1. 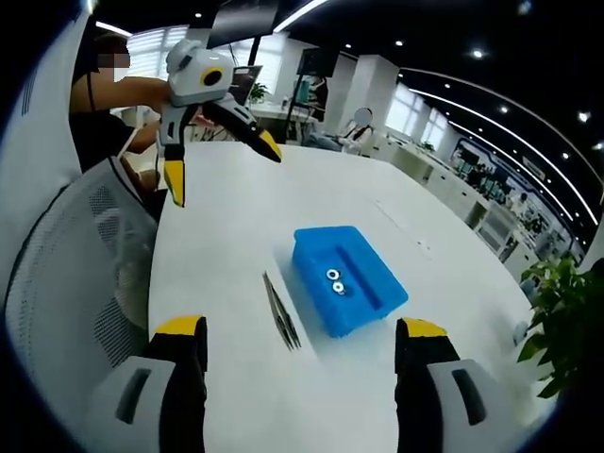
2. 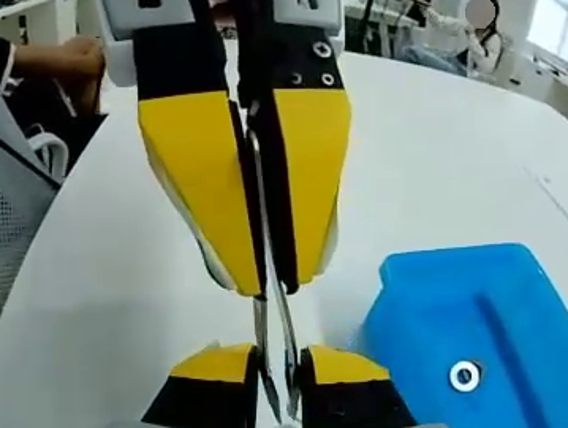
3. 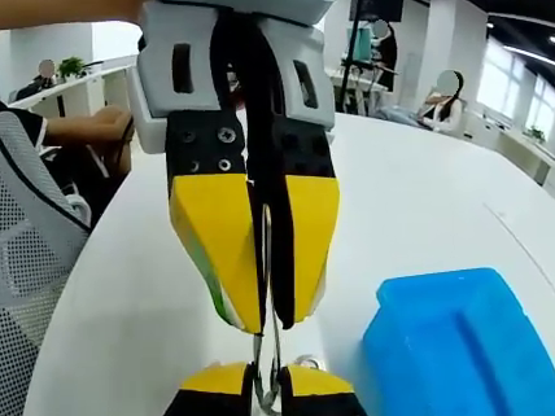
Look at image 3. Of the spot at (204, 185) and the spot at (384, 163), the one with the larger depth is the spot at (384, 163).
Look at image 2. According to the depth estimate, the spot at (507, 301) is 0.2 metres from the camera.
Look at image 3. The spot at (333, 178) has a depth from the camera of 0.1 metres.
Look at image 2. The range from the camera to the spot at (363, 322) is 0.2 metres.
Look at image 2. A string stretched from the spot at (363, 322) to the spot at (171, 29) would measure 0.2 metres.
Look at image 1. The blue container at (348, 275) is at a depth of 0.3 metres.
